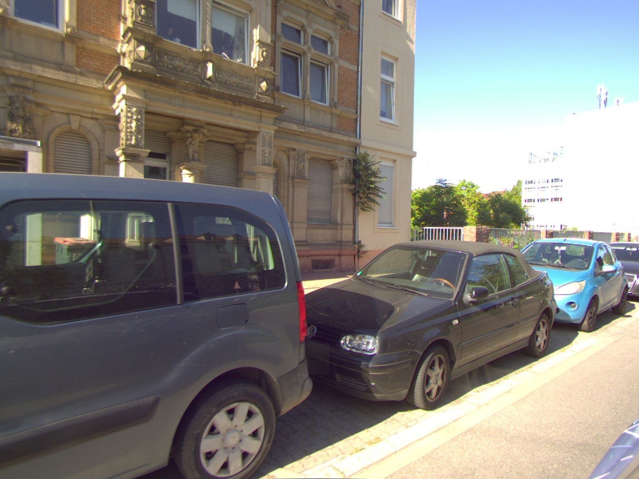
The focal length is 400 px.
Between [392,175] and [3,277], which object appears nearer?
[3,277]

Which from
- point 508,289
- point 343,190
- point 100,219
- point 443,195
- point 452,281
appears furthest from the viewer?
point 443,195

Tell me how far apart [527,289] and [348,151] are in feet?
30.1

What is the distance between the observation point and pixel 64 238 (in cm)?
177

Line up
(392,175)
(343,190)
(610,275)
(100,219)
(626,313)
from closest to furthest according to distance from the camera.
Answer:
1. (100,219)
2. (610,275)
3. (626,313)
4. (343,190)
5. (392,175)

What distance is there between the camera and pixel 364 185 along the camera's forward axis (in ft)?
44.3

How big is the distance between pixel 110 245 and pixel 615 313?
30.8ft

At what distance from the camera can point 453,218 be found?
36.7 m

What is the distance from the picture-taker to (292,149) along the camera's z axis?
467 inches

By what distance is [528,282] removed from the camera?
16.1 ft

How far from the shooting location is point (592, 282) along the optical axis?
6.56 meters

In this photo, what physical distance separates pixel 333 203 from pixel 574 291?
806 centimetres

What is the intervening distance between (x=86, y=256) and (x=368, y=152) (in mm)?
12437

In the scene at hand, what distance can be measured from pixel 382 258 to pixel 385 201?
1007 centimetres

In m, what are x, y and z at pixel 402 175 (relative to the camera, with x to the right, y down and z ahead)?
(3.13, -2.32, 14.91)

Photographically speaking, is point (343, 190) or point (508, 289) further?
point (343, 190)

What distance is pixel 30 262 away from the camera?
181 cm

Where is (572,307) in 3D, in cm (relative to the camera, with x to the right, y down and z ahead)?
(411, 106, 646)

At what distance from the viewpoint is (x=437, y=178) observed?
36.6 metres

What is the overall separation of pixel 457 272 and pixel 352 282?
115 centimetres

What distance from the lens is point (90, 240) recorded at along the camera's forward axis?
2.01m

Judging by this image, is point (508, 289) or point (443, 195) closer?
point (508, 289)

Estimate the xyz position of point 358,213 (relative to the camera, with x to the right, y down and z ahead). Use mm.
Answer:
(1358, -850, 13545)
